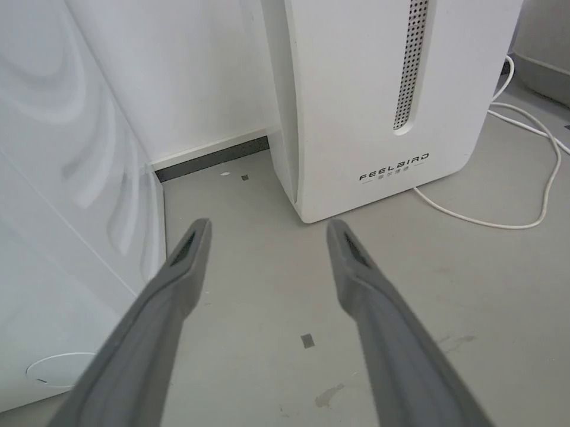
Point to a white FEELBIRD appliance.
[377, 94]
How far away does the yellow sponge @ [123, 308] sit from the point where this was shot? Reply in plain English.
There isn't a yellow sponge in this view.
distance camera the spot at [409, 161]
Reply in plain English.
56.2 cm from the camera.
